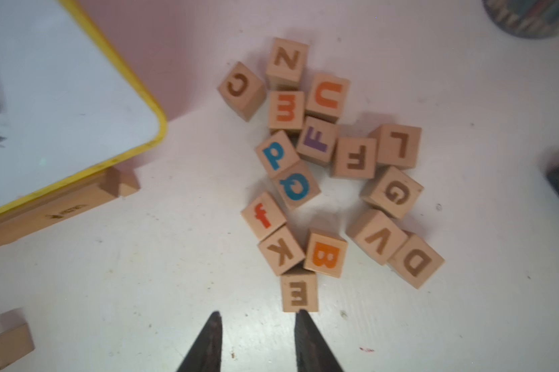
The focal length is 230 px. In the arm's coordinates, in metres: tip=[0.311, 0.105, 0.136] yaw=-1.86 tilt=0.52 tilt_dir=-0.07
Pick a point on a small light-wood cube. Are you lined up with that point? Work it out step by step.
Small light-wood cube: pixel (241, 88)
Going straight down, the gripper lands at: (278, 263)
Error right in the image: about -0.032 m
Error up in the image: about 0.142 m
Image right, in the arm's axes = (cos(yaw), sin(yaw)) = (cos(-1.86), sin(-1.86)) = (-0.285, -0.958)
Image up, in the arm's axes = (-sin(yaw), cos(yaw)) = (0.958, -0.285)
Move = error right * image right + error up * image up = -0.032 * (-0.285, -0.958) + 0.142 * (0.958, -0.285) = (0.145, -0.010) m
New position = tip + move = (0.311, 0.105) + (0.145, -0.010) = (0.456, 0.095) m
Length of the move = sqrt(0.145^2 + (-0.010)^2) = 0.145 m
Lined up (within 0.02 m)? 0.145 >= 0.02, so no
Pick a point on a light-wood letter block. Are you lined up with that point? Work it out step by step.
Light-wood letter block: pixel (279, 247)
Going straight down, the gripper lands at: (278, 263)
Error right in the image: about 0.001 m
Error up in the image: about 0.013 m
Image right, in the arm's axes = (cos(yaw), sin(yaw)) = (cos(-1.86), sin(-1.86)) = (-0.285, -0.958)
Image up, in the arm's axes = (-sin(yaw), cos(yaw)) = (0.958, -0.285)
Move = error right * image right + error up * image up = 0.001 * (-0.285, -0.958) + 0.013 * (0.958, -0.285) = (0.012, -0.005) m
New position = tip + move = (0.311, 0.105) + (0.012, -0.005) = (0.323, 0.100) m
Length of the move = sqrt(0.012^2 + (-0.005)^2) = 0.013 m
Lined up (within 0.02 m)? 0.013 < 0.02, so yes
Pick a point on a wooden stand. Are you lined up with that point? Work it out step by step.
Wooden stand: pixel (91, 191)
Going straight down, the gripper lands at: (278, 263)
Error right in the image: about -0.148 m
Error up in the image: about 0.056 m
Image right, in the arm's axes = (cos(yaw), sin(yaw)) = (cos(-1.86), sin(-1.86)) = (-0.285, -0.958)
Image up, in the arm's axes = (-sin(yaw), cos(yaw)) = (0.958, -0.285)
Move = error right * image right + error up * image up = -0.148 * (-0.285, -0.958) + 0.056 * (0.958, -0.285) = (0.096, 0.126) m
New position = tip + move = (0.311, 0.105) + (0.096, 0.126) = (0.407, 0.231) m
Length of the move = sqrt(0.096^2 + 0.126^2) = 0.158 m
Lined up (within 0.02 m)? 0.158 >= 0.02, so no
